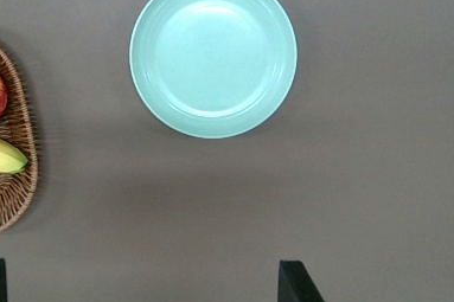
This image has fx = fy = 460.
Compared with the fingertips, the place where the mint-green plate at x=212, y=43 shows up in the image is higher.
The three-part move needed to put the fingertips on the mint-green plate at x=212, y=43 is 2 inches right, 4 inches up and 16 inches forward.
